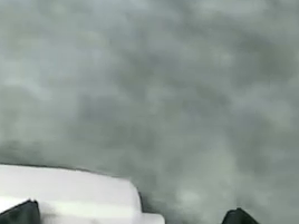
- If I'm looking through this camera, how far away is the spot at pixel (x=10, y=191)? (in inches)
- Close to 5 inches.
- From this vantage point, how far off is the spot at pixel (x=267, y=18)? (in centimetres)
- Estimated at 12 centimetres.
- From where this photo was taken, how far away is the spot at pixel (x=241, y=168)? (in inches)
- Depth: 5 inches.
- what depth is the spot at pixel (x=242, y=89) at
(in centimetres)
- Roughly 12 centimetres.
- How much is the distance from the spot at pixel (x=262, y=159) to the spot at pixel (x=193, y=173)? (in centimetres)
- I'd say 2 centimetres.
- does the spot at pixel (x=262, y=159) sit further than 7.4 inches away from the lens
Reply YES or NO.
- NO
